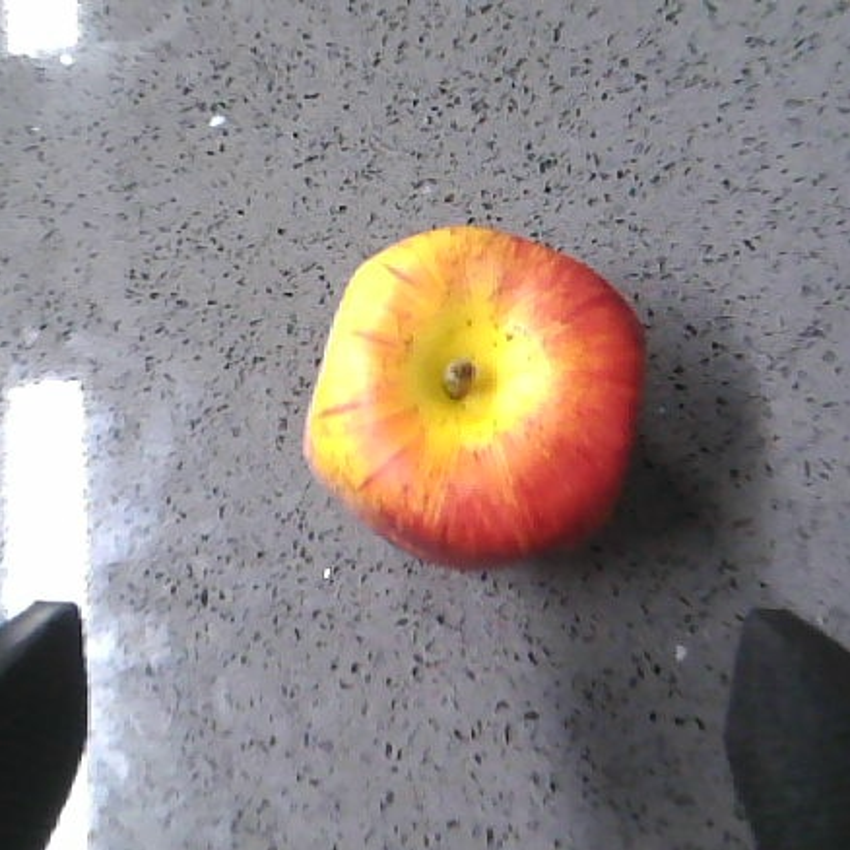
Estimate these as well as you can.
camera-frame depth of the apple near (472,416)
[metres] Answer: ~0.177 m.
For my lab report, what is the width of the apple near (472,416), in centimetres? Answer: ~5.9 cm.
